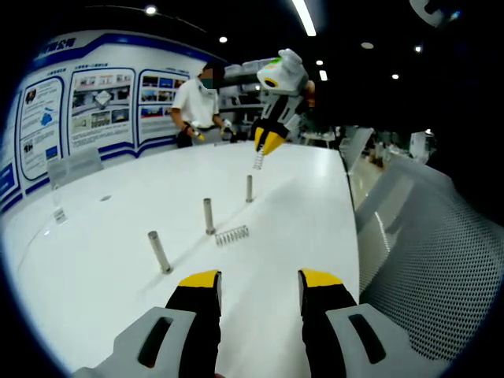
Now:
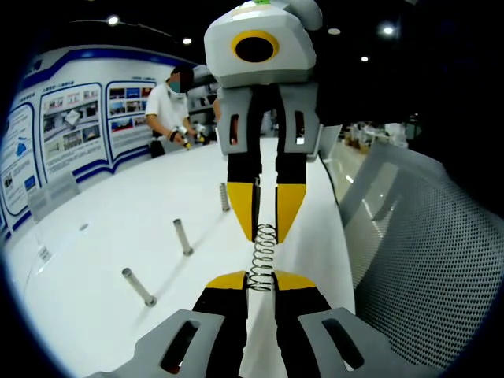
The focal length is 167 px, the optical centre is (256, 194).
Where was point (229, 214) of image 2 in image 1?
[252, 205]
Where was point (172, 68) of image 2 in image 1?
[204, 64]
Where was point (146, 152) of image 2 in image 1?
[173, 142]
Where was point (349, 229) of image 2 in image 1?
[361, 236]
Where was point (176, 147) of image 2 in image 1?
[204, 141]
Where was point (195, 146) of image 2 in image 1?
[223, 143]
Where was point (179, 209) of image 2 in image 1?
[206, 192]
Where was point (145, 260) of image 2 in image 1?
[167, 233]
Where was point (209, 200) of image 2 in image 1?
[234, 191]
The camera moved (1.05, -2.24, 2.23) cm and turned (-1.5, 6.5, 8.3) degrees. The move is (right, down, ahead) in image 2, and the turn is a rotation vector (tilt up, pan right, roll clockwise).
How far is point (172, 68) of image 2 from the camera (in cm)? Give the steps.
In image 1: (204, 64)
Lens distortion: too large to triangulate
Estimated depth ≈ 205.4 cm
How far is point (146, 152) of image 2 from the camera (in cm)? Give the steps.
In image 1: (173, 142)
Lens distortion: too large to triangulate
Estimated depth ≈ 204.3 cm
